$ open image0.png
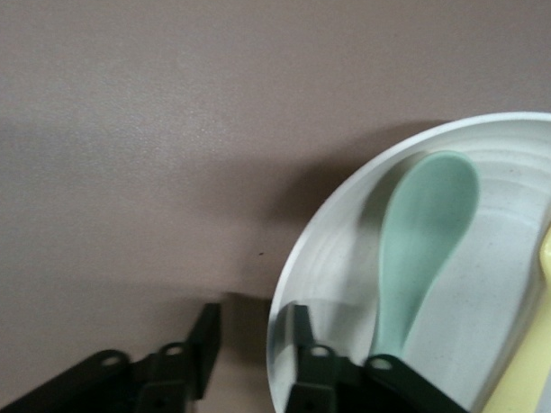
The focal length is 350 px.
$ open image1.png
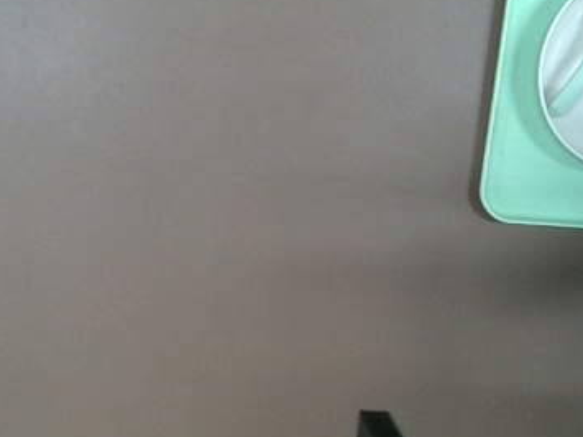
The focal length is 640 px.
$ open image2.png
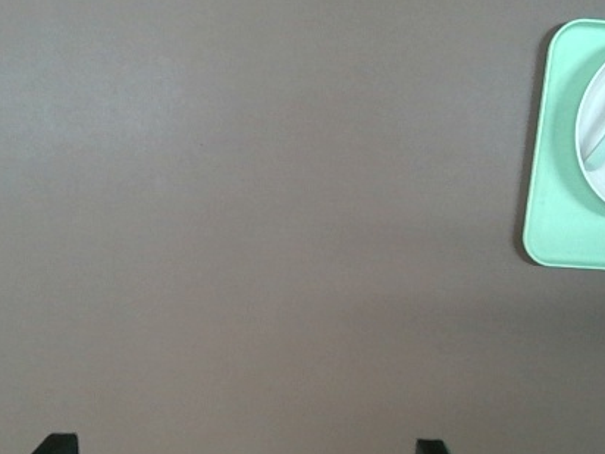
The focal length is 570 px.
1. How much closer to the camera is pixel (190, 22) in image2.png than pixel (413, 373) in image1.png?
9 centimeters
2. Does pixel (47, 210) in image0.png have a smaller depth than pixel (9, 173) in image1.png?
yes
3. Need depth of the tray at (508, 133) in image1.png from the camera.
about 66 centimeters
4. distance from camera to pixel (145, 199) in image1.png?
about 62 centimeters
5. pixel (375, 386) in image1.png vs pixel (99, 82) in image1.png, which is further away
pixel (375, 386) in image1.png
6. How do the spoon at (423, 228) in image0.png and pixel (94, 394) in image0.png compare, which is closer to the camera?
pixel (94, 394) in image0.png
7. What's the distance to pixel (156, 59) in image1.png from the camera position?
about 60 centimeters
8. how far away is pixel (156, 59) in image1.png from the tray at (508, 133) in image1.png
about 36 centimeters
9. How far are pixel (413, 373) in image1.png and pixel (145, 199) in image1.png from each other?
about 34 centimeters
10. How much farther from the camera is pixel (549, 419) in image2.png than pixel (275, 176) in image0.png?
52 centimeters
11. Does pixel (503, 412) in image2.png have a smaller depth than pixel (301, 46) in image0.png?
no
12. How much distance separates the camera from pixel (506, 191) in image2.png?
about 64 centimeters
